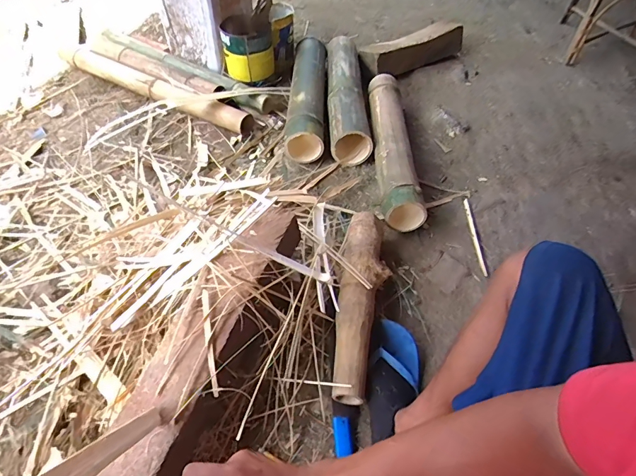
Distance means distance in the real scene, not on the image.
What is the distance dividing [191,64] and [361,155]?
783 mm

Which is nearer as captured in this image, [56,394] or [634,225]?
[56,394]

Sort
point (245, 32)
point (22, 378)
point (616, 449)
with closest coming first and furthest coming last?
point (616, 449)
point (22, 378)
point (245, 32)

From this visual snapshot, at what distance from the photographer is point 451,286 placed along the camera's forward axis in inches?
37.39

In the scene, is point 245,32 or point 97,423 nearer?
point 97,423

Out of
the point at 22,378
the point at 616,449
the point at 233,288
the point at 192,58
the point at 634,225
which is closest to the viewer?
the point at 616,449

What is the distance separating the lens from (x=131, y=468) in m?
0.581

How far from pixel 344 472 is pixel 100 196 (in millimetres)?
979

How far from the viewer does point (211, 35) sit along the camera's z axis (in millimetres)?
1428

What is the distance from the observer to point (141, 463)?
0.584 m

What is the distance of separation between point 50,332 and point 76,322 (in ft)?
0.229

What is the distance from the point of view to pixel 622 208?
1.179 metres

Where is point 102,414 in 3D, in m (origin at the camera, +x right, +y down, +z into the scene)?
(-0.391, 0.320, 0.722)

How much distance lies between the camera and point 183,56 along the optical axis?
61.50 inches

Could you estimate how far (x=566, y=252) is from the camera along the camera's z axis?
0.522 m

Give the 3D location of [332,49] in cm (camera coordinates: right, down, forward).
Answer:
(5.5, -72.4, 152.2)

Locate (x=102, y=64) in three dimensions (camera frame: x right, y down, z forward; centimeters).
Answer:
(-80.7, -65.1, 149.1)

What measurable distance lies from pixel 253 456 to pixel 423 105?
1372 millimetres

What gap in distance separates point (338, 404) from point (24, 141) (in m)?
1.264

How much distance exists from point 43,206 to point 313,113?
0.805m

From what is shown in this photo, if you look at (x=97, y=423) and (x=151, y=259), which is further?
(x=151, y=259)

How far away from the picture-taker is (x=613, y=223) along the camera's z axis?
1.120 m

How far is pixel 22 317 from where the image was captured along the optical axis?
81.3cm
